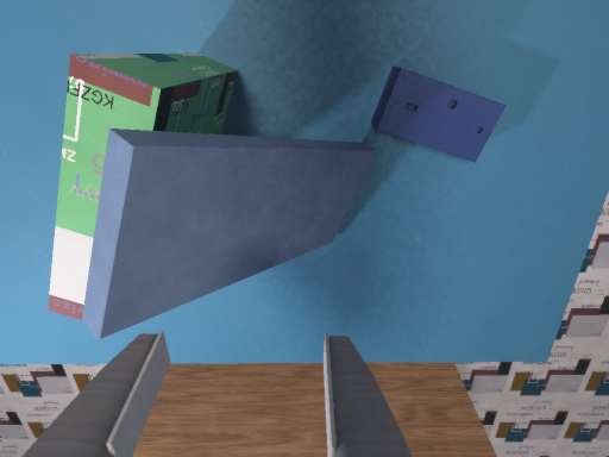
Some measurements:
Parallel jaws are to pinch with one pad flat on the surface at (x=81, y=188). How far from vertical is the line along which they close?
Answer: 0 deg.
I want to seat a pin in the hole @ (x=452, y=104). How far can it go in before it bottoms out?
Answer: 0.007 m.
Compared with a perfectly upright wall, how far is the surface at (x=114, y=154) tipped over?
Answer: 55 deg.
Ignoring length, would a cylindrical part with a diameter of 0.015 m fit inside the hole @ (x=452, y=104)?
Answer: No.
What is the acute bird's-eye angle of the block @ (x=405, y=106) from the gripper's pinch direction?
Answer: 17 deg.
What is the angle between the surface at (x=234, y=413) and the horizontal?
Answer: 90 deg.
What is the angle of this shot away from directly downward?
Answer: 26 deg.
